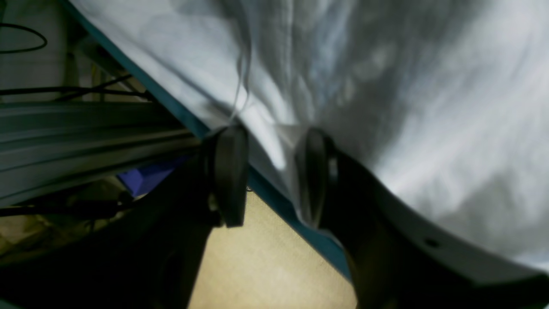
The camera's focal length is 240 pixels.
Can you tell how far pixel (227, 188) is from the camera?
~8.6 cm.
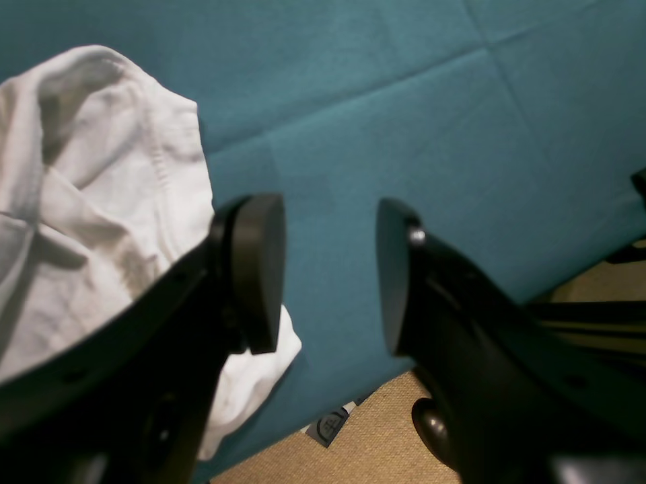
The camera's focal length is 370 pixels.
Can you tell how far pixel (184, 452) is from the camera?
~7.7 cm.
